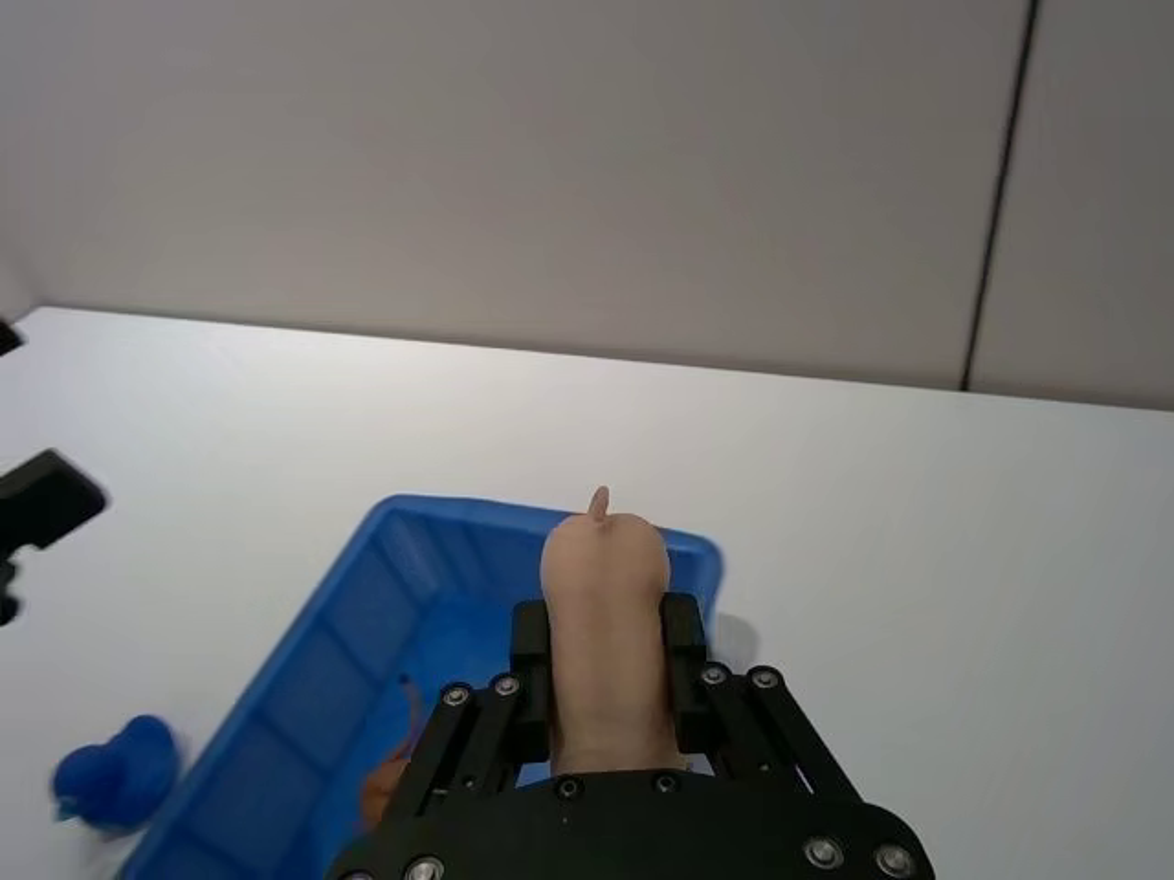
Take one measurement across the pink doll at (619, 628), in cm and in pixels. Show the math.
Actual size ≈ 2.4 cm
Endpoints: (550, 633), (660, 626)
Size in the image = sqrt((660 - 550)^2 + (633 - 626)^2) = 110 px
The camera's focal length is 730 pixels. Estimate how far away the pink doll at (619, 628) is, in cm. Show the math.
Depth = focal length * actual size / size in the image = 730 * 2.4 / 110 = 15.9 cm
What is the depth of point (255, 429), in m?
0.559
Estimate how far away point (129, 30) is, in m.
0.511
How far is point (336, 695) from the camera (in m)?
0.334
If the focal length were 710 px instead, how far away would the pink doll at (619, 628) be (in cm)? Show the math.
Depth = focal length * actual size / size in the image = 710 * 2.4 / 110 = 15.5 cm
